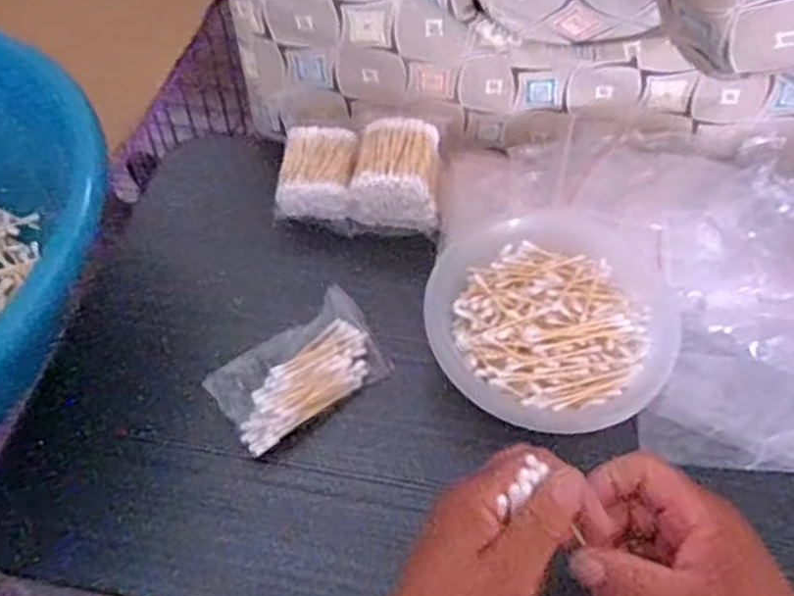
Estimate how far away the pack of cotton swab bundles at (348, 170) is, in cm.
61.9
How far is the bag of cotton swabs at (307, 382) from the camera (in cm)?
52.7
